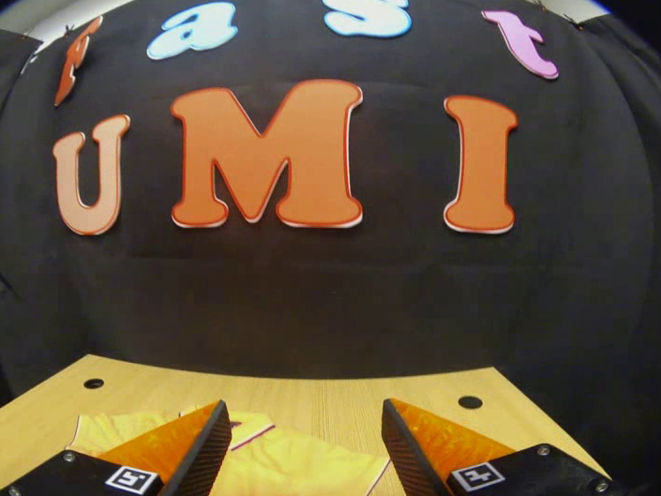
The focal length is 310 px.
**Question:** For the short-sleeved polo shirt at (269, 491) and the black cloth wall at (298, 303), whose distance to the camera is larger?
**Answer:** The farther one is the black cloth wall.

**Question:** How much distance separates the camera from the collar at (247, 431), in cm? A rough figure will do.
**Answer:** Depth: 38 centimetres.

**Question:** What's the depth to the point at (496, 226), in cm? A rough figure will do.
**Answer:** 55 centimetres or so.

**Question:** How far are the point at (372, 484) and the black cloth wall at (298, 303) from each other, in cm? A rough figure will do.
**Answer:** approx 39 centimetres

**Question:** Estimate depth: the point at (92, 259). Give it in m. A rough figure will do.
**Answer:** Around 0.55 metres.

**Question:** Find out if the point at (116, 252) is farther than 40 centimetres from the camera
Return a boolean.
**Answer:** true

